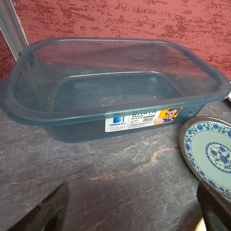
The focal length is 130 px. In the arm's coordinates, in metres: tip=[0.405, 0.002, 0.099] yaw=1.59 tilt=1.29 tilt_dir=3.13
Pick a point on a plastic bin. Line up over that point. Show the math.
Plastic bin: pixel (78, 119)
Where the gripper would land: (124, 219)
Offset right in the image ≈ -0.060 m
Offset up in the image ≈ 0.069 m
Image right, in the arm's axes = (cos(yaw), sin(yaw)) = (cos(1.59), sin(1.59)) = (-0.019, 1.000)
Image up, in the arm's axes = (-sin(yaw), cos(yaw)) = (-1.000, -0.019)
Move = offset right · image right + offset up · image up = -0.060 · (-0.019, 1.000) + 0.069 · (-1.000, -0.019) = (-0.068, -0.061) m
Goal = tip + move = (0.405, 0.002) + (-0.068, -0.061) = (0.337, -0.059) m
Length of the move = √((-0.068)² + (-0.061)²) = 0.091 m
Lined up already (within 0.02 m)? 0.091 ≥ 0.02, so no
